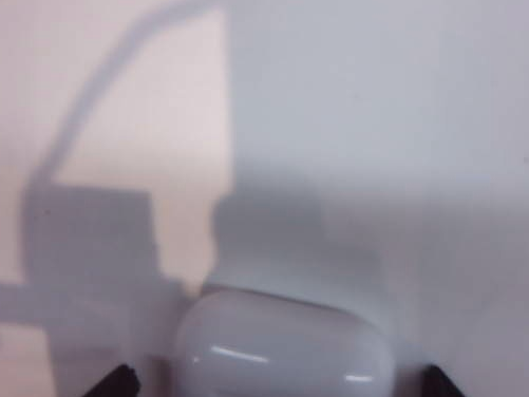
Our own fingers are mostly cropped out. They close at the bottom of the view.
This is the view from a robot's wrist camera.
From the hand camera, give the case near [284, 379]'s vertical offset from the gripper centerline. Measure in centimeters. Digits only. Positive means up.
0.8

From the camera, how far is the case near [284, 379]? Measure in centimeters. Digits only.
8.8

